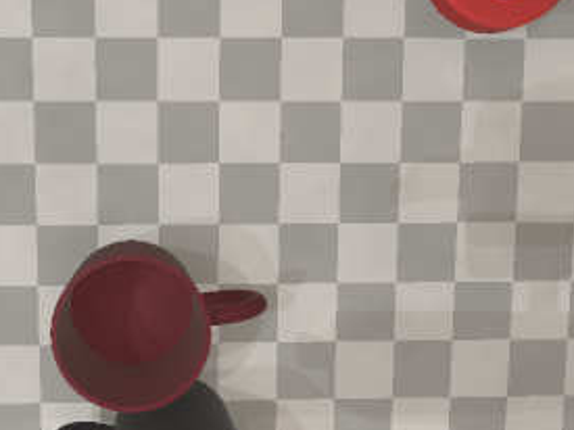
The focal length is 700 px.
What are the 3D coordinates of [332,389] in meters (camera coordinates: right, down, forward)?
(0.027, 0.116, 0.473)

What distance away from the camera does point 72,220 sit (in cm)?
43.0

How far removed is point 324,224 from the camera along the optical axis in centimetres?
46.6

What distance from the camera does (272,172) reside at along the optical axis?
0.457 metres

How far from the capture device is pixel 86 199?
17.01 inches

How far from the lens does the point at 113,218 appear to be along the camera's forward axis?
436 mm

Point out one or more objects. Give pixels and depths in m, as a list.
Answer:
- mug (138,326): 0.439 m

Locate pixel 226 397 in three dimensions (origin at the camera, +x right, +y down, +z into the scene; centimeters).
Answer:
(-4.2, 12.1, 45.7)

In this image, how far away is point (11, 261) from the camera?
423 mm

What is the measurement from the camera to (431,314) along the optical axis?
0.485m

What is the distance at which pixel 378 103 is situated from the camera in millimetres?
470
